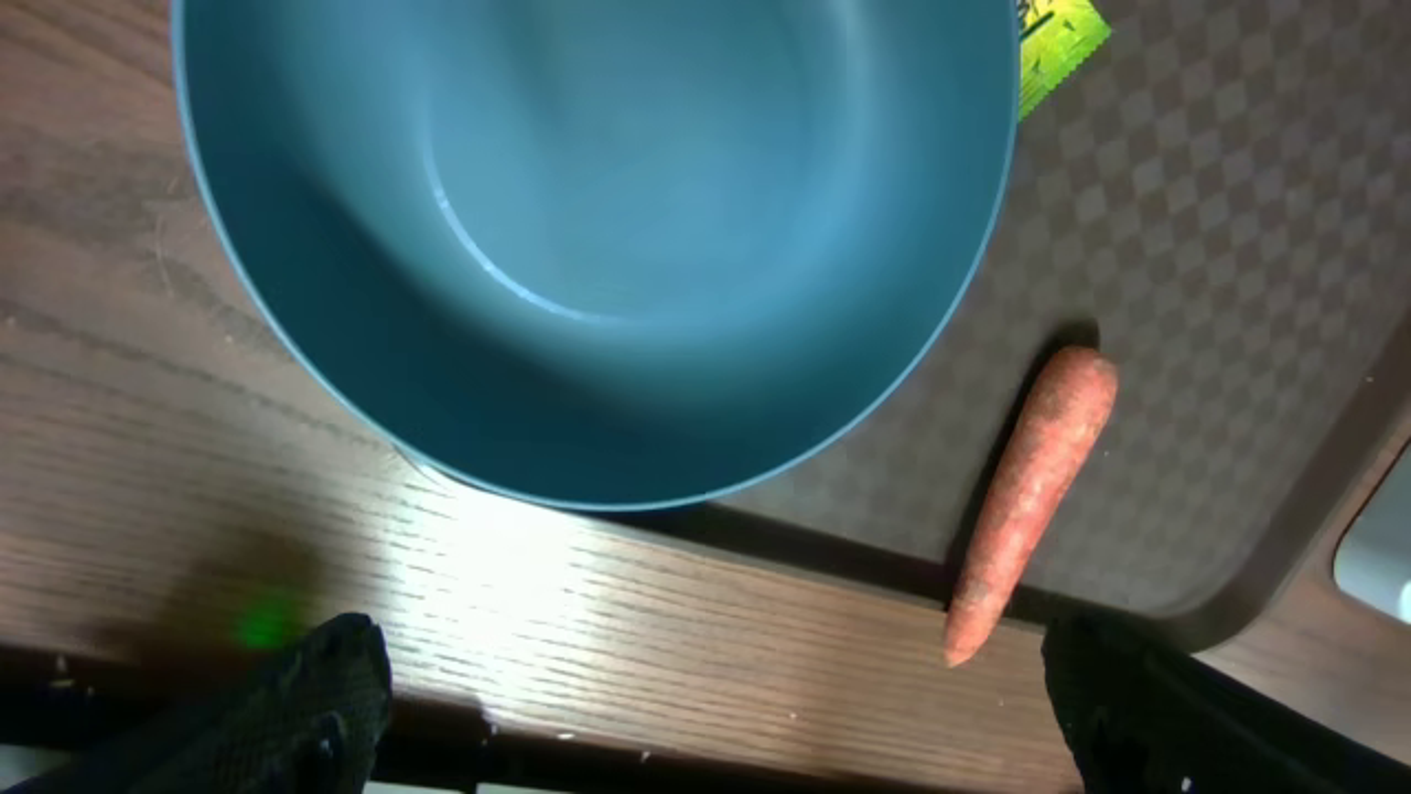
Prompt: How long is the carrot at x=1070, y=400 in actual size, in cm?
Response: About 12.4cm

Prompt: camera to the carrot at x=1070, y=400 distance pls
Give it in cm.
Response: About 26.0cm

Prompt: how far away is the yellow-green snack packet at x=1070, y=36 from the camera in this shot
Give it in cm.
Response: About 22.8cm

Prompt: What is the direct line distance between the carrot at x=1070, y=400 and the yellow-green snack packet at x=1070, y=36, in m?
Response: About 0.122m

